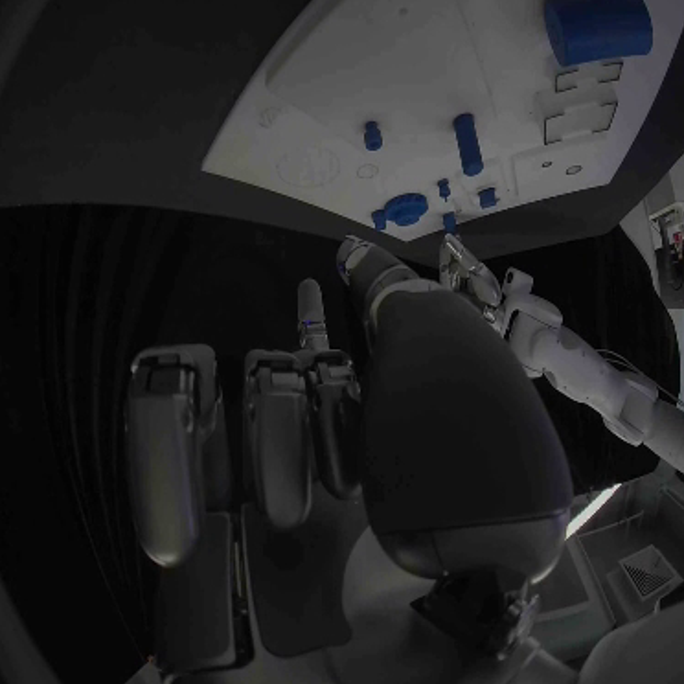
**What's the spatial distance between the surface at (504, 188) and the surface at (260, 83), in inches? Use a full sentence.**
The vector from the surface at (504, 188) to the surface at (260, 83) has a length of 12.4 inches.

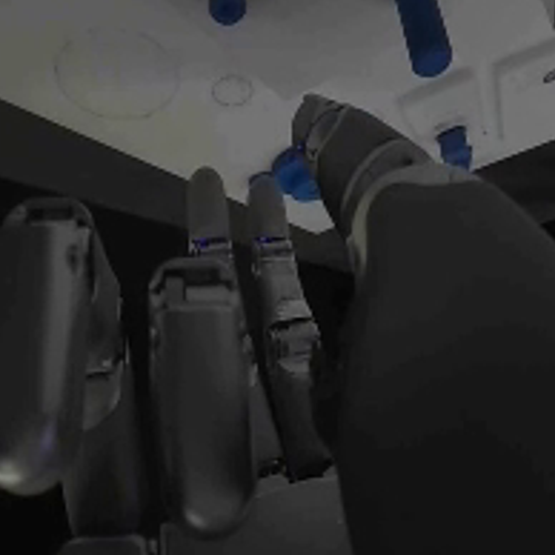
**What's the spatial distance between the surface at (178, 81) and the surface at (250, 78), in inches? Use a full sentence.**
The vector from the surface at (178, 81) to the surface at (250, 78) has a length of 1.5 inches.

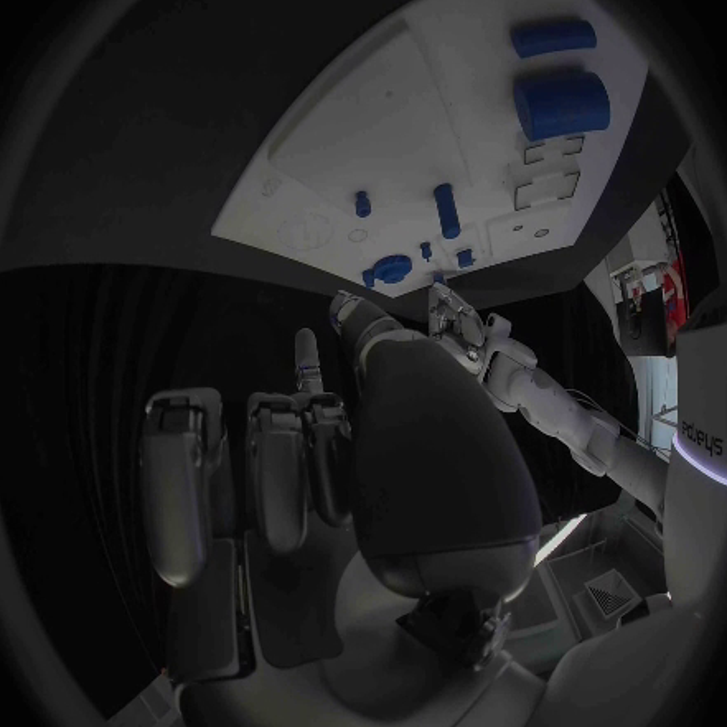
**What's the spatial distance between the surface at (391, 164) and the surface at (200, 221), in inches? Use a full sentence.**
The vector from the surface at (391, 164) to the surface at (200, 221) has a length of 7.2 inches.

